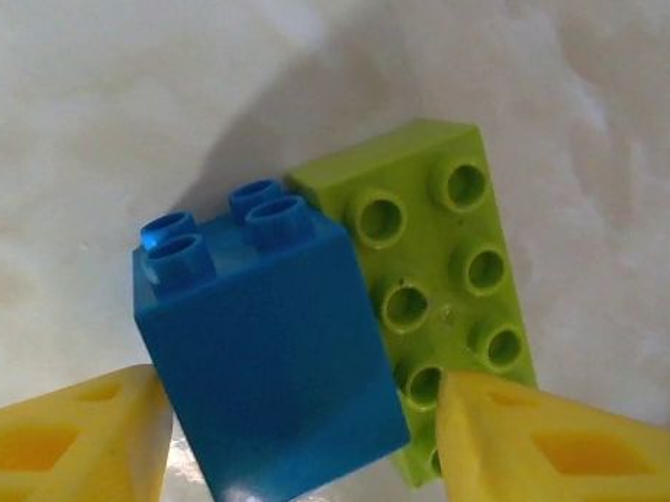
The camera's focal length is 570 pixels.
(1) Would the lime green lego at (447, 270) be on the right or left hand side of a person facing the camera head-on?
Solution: left
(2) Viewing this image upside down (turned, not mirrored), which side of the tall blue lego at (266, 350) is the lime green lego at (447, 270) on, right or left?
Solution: left
